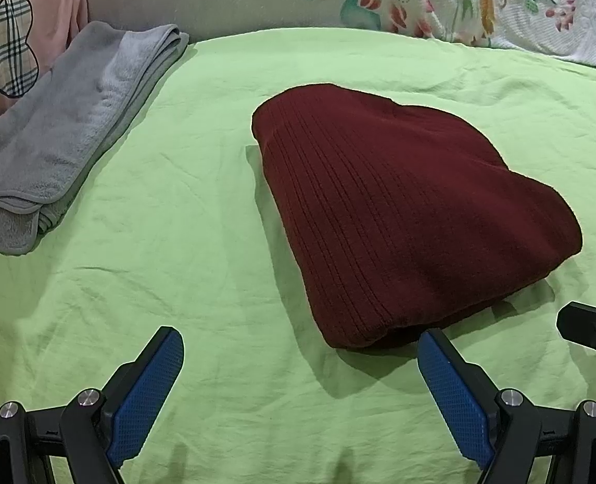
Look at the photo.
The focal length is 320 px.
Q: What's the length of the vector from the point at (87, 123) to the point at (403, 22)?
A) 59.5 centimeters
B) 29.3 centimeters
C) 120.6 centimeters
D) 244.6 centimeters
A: A
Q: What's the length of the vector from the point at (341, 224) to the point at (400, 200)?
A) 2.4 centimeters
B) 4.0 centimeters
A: B
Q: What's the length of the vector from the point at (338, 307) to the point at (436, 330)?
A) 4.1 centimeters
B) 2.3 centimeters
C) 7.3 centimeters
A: C
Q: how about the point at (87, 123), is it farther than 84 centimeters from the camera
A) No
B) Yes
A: A
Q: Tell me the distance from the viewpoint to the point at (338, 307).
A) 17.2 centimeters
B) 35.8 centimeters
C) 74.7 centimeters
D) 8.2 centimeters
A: A
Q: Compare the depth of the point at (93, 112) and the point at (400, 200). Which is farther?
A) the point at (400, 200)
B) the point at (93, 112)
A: B
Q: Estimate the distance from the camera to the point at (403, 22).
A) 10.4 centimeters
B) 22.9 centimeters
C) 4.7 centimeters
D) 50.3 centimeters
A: D
